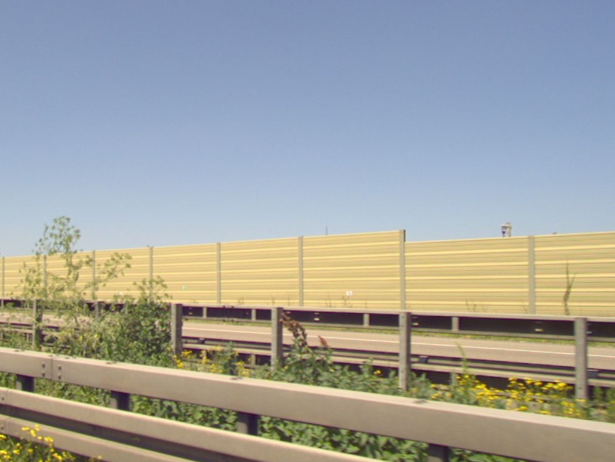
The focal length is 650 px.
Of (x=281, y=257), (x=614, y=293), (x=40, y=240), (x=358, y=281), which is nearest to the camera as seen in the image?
(x=40, y=240)

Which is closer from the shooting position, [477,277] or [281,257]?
[477,277]

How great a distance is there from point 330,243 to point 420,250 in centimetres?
420

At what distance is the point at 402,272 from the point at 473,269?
2849mm

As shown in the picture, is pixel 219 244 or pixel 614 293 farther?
pixel 219 244

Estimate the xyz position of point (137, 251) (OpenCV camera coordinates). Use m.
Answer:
(-9.94, 1.17, 37.25)

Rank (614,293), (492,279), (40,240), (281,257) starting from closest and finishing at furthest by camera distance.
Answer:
(40,240) < (614,293) < (492,279) < (281,257)

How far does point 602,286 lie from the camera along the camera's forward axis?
25.4 meters

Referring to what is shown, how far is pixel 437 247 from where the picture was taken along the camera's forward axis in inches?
1120

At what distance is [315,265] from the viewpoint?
102 ft

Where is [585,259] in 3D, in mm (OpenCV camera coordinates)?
(9712, 1036, 25766)

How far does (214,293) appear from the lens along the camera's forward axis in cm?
3414

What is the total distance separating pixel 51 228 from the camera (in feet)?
24.6

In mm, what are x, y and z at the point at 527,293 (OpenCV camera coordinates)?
(8100, 2363, 26629)

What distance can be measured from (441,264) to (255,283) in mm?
9275

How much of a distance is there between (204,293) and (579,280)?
17476 mm

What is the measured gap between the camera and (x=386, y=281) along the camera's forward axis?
96.5 feet

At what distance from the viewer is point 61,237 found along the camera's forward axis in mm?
7256

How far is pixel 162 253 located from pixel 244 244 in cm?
577

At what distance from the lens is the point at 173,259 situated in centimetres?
3585

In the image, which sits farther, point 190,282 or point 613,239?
point 190,282

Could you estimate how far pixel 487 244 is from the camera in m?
27.5

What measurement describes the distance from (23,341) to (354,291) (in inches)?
901
